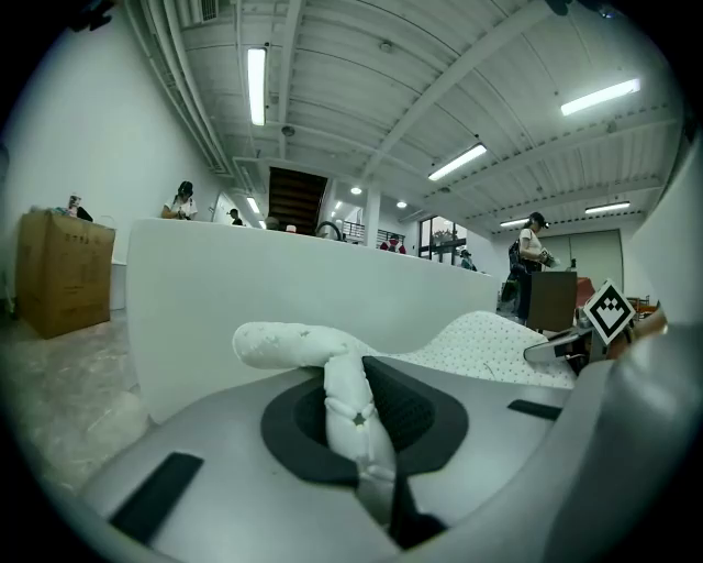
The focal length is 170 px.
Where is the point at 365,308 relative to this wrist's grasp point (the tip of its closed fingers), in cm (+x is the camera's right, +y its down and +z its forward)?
(1.7, 2.1, 29.6)

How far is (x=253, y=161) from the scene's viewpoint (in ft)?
8.044

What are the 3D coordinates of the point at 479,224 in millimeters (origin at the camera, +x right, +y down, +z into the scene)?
(4022, -1745, 4495)

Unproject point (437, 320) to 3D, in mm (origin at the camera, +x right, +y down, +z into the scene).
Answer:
(271, 137, 503)

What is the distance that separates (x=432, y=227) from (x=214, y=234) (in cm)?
557.7

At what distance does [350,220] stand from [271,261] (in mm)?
4359

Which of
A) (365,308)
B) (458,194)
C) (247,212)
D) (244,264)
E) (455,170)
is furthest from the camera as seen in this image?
(247,212)

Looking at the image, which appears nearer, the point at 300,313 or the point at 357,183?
the point at 300,313

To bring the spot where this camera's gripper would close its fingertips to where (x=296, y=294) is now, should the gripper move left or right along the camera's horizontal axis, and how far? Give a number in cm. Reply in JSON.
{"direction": "left", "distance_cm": 13.6}

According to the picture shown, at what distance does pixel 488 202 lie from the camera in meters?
3.373

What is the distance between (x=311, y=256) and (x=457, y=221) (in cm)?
527.5

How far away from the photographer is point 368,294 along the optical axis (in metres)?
0.409

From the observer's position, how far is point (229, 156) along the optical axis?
7.728ft

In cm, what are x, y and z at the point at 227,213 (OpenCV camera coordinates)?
(-337.3, -172.2, 360.0)

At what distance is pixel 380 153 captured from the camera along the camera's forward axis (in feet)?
7.835

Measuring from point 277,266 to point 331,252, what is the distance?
12.2 cm

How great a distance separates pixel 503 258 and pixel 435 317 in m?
6.243

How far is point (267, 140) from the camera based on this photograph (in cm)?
227.1

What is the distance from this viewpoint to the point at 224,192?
323.9 cm

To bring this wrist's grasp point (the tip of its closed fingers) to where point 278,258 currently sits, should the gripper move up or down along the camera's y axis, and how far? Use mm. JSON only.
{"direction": "up", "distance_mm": 95}

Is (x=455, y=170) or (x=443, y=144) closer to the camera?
(x=443, y=144)

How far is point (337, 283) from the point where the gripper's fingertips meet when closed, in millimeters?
277

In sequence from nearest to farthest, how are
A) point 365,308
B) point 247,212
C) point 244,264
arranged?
point 244,264 → point 365,308 → point 247,212

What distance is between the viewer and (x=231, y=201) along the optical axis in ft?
12.135

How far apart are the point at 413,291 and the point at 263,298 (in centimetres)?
38.7

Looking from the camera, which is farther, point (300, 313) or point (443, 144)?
point (443, 144)

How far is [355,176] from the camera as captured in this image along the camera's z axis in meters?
3.191
